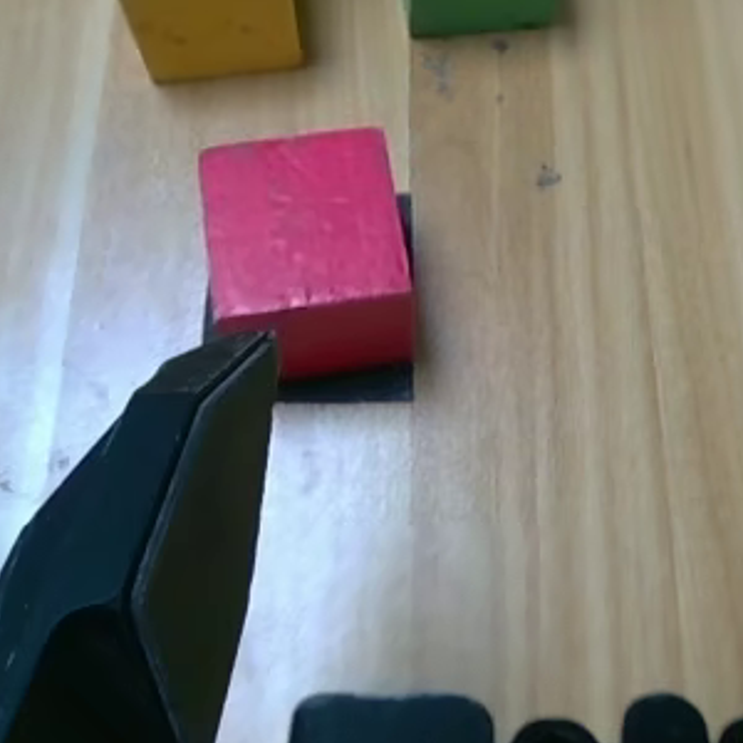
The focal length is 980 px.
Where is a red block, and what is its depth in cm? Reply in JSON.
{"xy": [308, 263], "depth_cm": 19.3}
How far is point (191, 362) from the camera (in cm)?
11.1
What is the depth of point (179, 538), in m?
0.09
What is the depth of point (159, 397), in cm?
10.1
